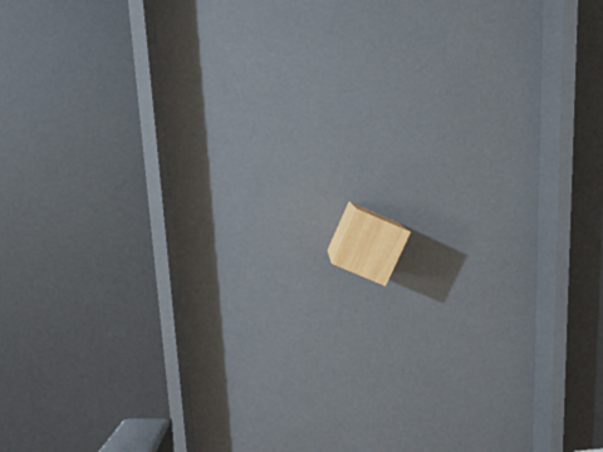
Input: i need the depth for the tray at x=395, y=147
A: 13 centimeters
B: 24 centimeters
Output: B
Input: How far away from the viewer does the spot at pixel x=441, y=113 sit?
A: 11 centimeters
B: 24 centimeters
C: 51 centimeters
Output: B
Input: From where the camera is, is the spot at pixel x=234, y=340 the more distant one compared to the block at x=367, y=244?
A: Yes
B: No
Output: A
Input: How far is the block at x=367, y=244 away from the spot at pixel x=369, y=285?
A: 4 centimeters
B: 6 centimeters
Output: A
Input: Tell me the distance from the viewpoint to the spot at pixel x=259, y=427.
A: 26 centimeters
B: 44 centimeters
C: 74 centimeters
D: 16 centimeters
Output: A
